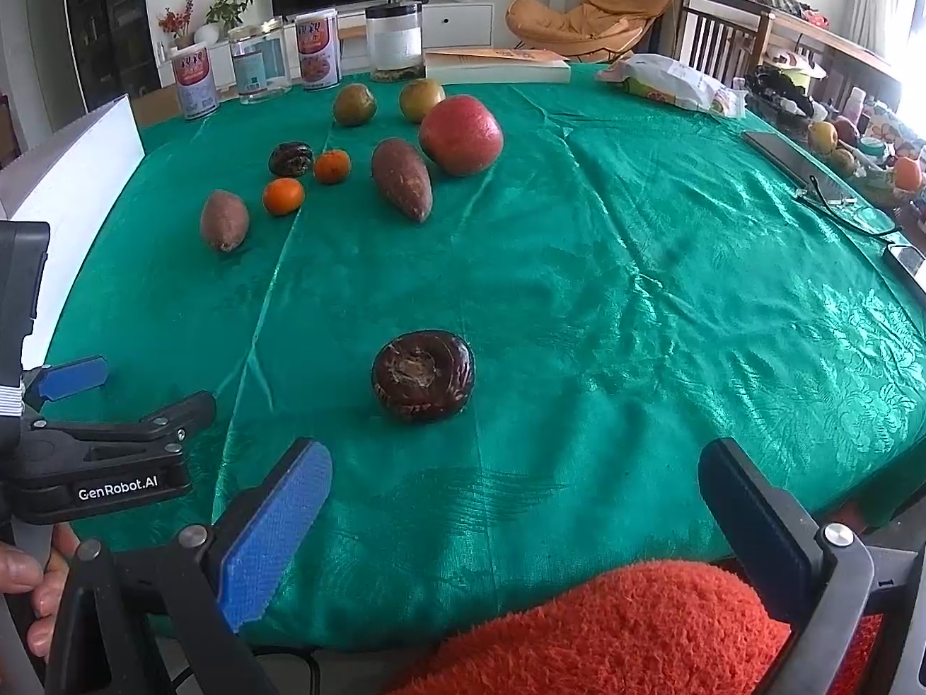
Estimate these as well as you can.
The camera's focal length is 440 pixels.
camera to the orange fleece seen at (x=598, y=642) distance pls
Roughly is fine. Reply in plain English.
Approximately 10 centimetres.
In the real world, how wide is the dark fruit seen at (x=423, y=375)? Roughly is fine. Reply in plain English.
I'd say 5 centimetres.
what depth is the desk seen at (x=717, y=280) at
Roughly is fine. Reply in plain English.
27 centimetres, roughly.
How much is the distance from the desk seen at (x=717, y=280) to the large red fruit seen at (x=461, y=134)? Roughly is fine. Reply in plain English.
Best guess: 21 centimetres.
